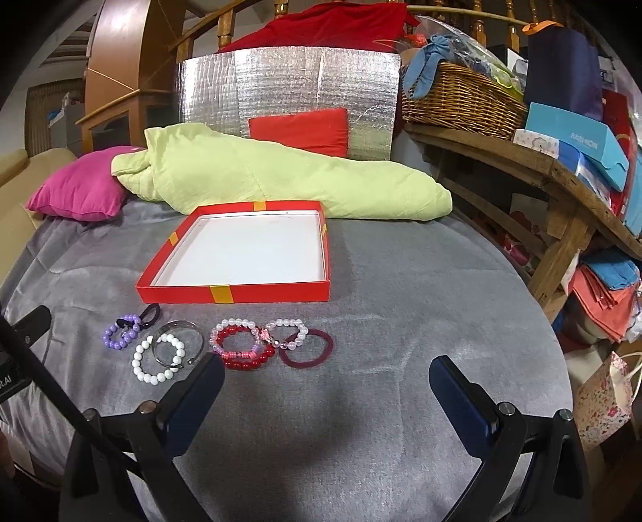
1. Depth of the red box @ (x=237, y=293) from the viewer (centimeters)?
Approx. 27.7cm
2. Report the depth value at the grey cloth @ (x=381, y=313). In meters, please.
Approx. 0.288m
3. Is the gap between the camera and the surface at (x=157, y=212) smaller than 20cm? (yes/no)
No
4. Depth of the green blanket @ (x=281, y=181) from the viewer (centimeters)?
Approx. 48.0cm
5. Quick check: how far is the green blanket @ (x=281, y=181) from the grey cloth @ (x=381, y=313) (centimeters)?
Approx. 35.3cm
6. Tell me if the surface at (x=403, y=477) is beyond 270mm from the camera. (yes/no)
No
